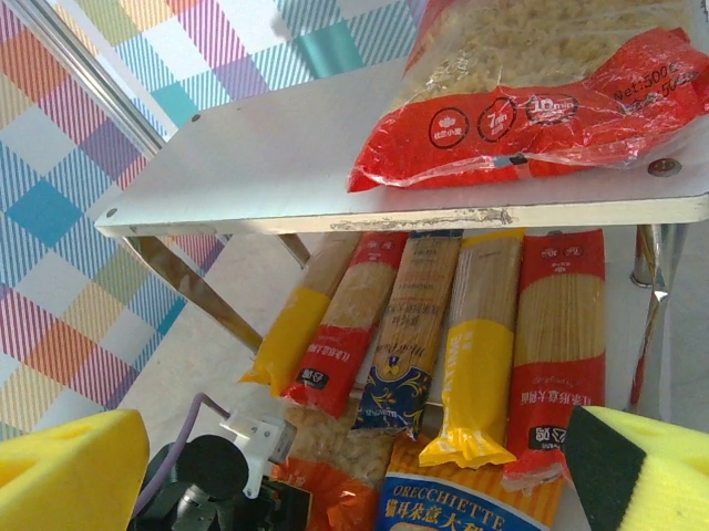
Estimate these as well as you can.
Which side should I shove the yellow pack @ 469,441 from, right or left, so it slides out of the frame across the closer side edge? Left
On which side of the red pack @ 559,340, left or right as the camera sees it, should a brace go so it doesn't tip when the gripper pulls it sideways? Left
